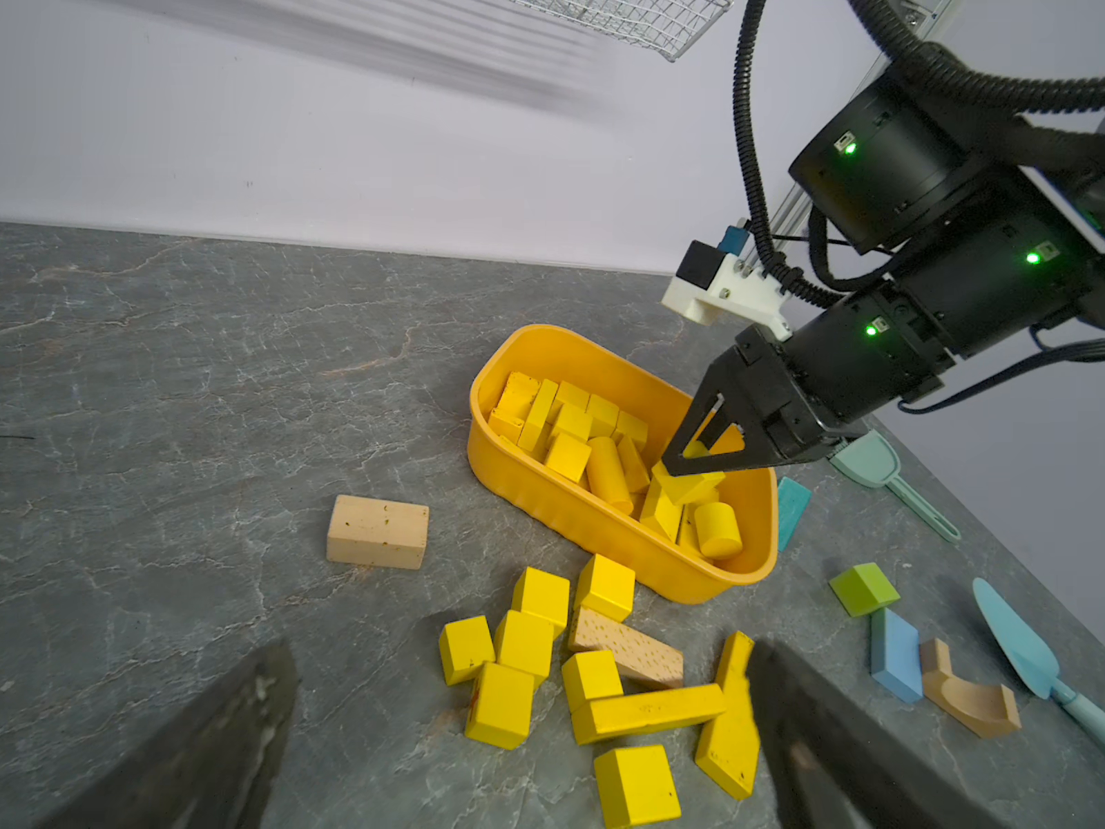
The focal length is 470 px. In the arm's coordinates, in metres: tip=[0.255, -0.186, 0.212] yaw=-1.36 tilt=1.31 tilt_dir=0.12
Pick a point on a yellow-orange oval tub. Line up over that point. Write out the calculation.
Yellow-orange oval tub: at (564, 506)
Spot straight below the gripper: below the picture
Gap right in the picture ≈ 0.089 m
Gap up in the picture ≈ 0.162 m
Picture right, in the arm's axes = (cos(yaw), sin(yaw)) = (cos(-1.36), sin(-1.36)) = (0.209, -0.978)
Picture up, in the arm's axes = (-sin(yaw), cos(yaw)) = (0.978, 0.209)
Move = gap right · picture right + gap up · picture up = 0.089 · (0.209, -0.978) + 0.162 · (0.978, 0.209) = (0.177, -0.053) m
Goal = tip + move = (0.255, -0.186) + (0.177, -0.053) = (0.432, -0.239) m
Length of the move = √(0.177² + (-0.053)²) = 0.185 m
Already lined up (within 0.02 m)? 0.185 ≥ 0.02, so no
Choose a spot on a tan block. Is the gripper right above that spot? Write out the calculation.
Tan block: at (629, 645)
Spot straight below the gripper: below the picture
Gap right in the picture ≈ 0.139 m
Gap up in the picture ≈ 0.090 m
Picture right, in the arm's axes = (cos(yaw), sin(yaw)) = (cos(-1.36), sin(-1.36)) = (0.209, -0.978)
Picture up, in the arm's axes = (-sin(yaw), cos(yaw)) = (0.978, 0.209)
Move = gap right · picture right + gap up · picture up = 0.139 · (0.209, -0.978) + 0.090 · (0.978, 0.209) = (0.117, -0.117) m
Goal = tip + move = (0.255, -0.186) + (0.117, -0.117) = (0.372, -0.303) m
Length of the move = √(0.117² + (-0.117)²) = 0.165 m
Lined up (within 0.02 m)? 0.165 ≥ 0.02, so no
